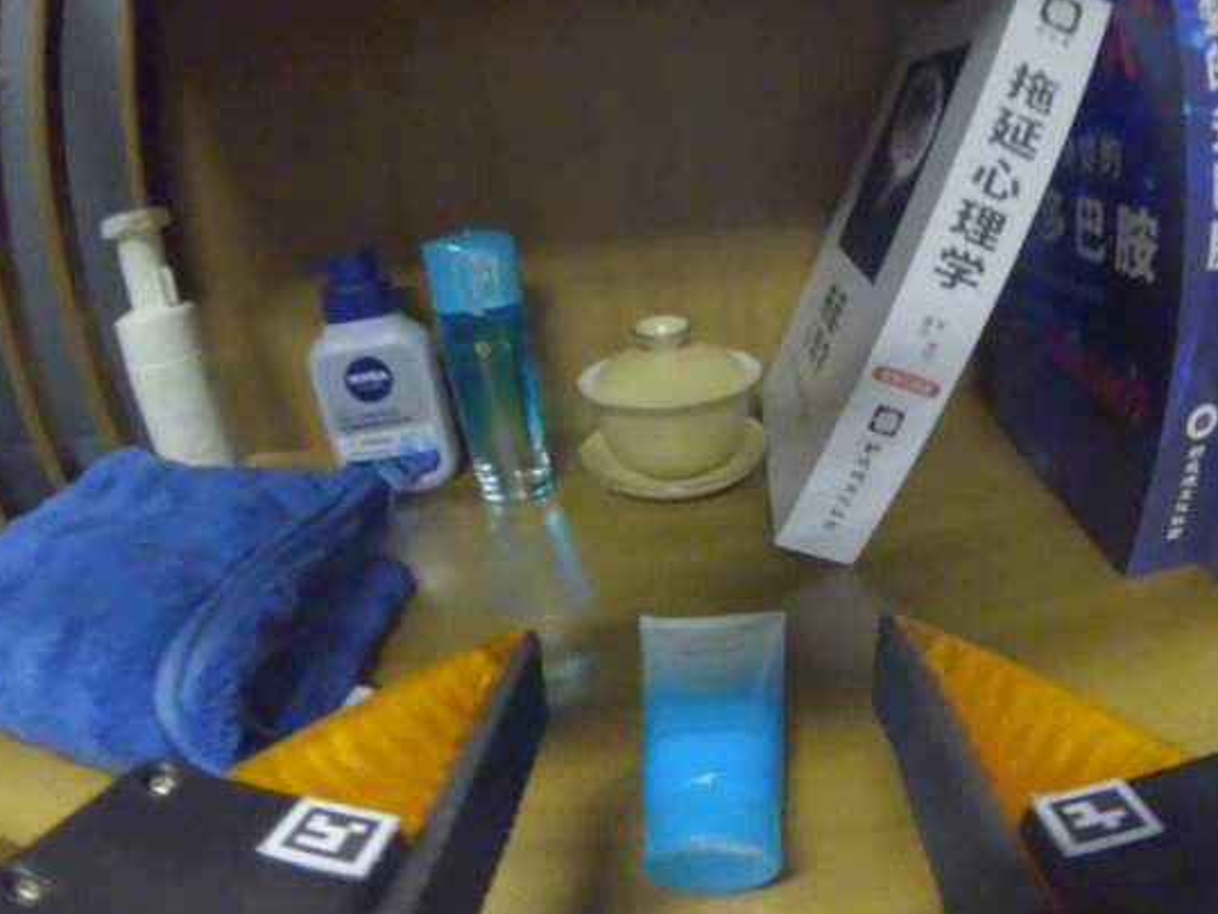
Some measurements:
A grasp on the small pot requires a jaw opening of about seventy-three millimetres.
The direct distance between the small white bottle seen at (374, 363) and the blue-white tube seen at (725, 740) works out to two hundred fifty millimetres.
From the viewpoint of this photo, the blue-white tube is one hundred fifty-five millimetres away.
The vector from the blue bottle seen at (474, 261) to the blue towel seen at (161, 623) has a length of two hundred millimetres.
